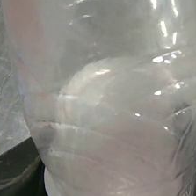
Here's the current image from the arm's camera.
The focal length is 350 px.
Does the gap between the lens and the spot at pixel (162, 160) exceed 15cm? no
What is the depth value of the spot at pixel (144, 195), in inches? Looks like 2.9in.
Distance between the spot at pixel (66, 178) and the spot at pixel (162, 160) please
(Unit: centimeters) Somewhere around 2.1cm.
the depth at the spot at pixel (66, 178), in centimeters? 7.6cm from the camera.
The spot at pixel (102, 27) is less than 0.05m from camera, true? no
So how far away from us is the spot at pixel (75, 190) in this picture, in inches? Maybe 3.0in.
